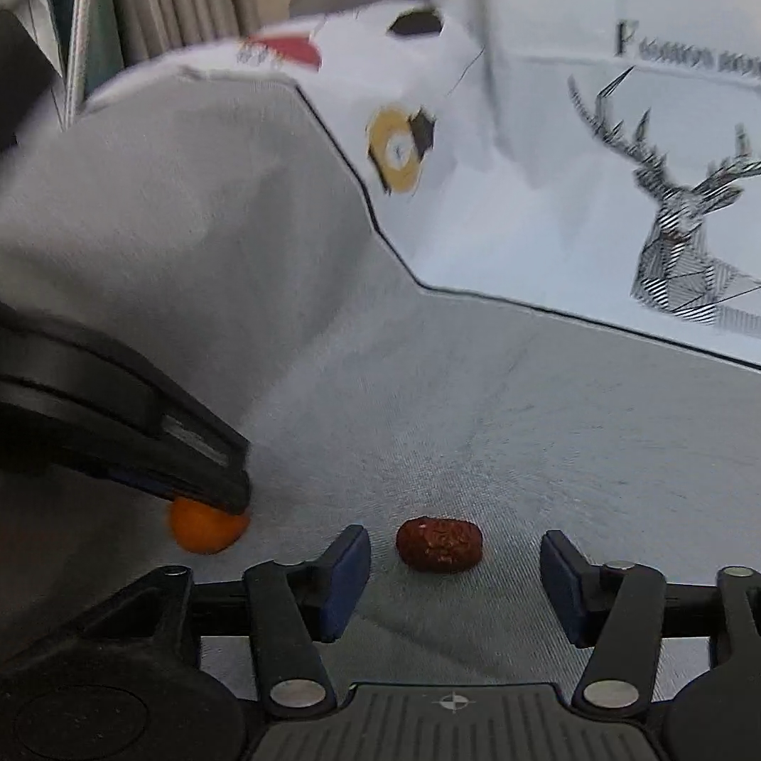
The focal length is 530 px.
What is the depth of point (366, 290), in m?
0.322
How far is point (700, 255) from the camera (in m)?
0.323
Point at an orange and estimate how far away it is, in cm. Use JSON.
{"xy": [202, 530], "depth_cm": 20.7}
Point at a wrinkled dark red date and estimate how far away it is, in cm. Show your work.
Pixel: (438, 546)
Opposite edges: (395, 541), (482, 549)
Size in the image = sqrt((482 - 395)**2 + (549 - 541)**2) = 87 px
Real size ~ 3.4 cm
Distance from the camera = focal length * real size / size in the image = 530 * 3.4 / 87 = 20.7 cm
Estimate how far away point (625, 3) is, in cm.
29.6
